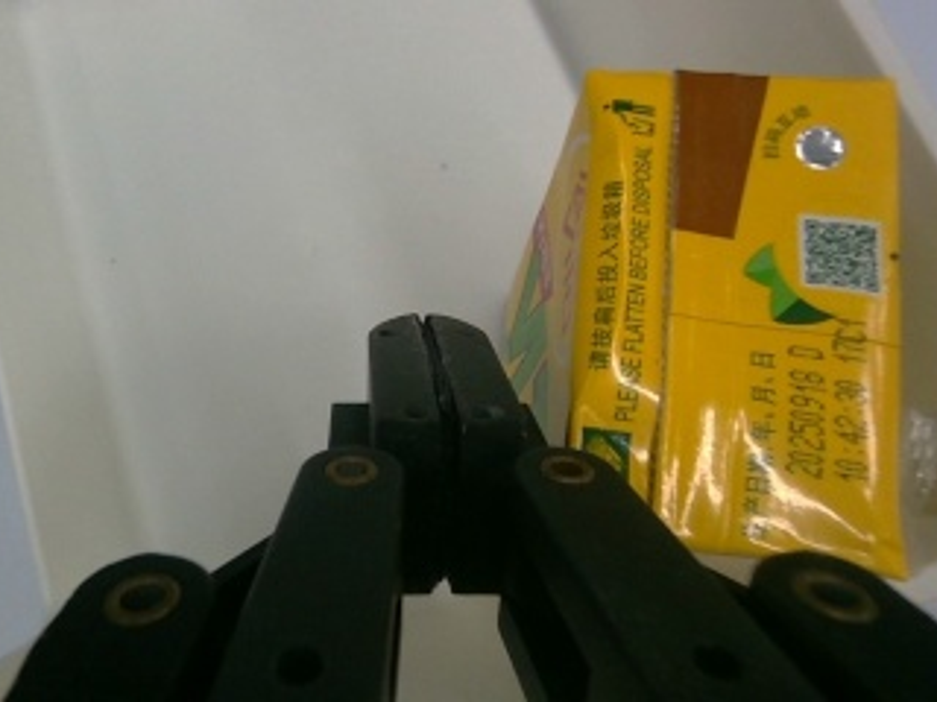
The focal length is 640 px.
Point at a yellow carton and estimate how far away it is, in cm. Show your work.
Position in the image: (730, 162)
Edge pixels: (707, 74), (707, 548)
Size in the image = 548 - 74 = 474 px
Actual size ≈ 6.3 cm
Distance from the camera = focal length × actual size / size in the image = 640 × 6.3 / 474 = 8.5 cm
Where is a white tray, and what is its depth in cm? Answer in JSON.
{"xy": [256, 174], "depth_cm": 20.5}
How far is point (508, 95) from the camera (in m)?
0.202
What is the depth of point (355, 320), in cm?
19.1
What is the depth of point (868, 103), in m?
0.084
